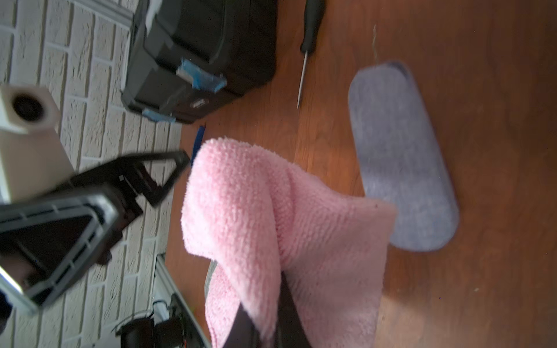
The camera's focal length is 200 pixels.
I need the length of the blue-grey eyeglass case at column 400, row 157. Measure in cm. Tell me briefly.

It's 16.5 centimetres long.

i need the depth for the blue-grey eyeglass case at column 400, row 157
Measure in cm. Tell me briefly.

It's 16.6 centimetres away.

